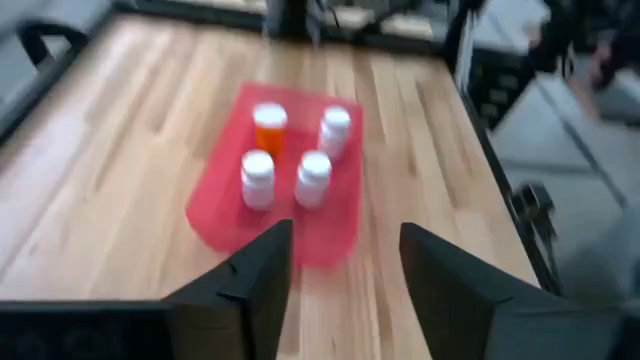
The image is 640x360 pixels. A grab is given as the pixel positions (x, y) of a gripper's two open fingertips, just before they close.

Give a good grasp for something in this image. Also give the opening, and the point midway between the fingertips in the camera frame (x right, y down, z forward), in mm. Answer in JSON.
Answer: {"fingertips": [[235, 180], [281, 179]], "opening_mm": 57, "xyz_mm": [-80, -4, 405]}

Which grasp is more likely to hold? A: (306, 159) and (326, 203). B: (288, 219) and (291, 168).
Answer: A

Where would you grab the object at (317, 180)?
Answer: [[289, 176], [335, 185]]

